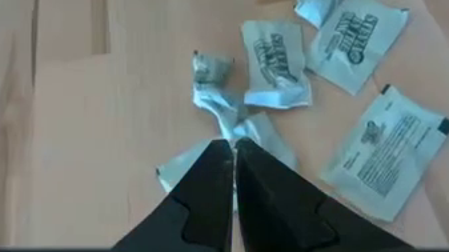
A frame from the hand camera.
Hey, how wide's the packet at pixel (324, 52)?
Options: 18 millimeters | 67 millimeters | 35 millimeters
35 millimeters
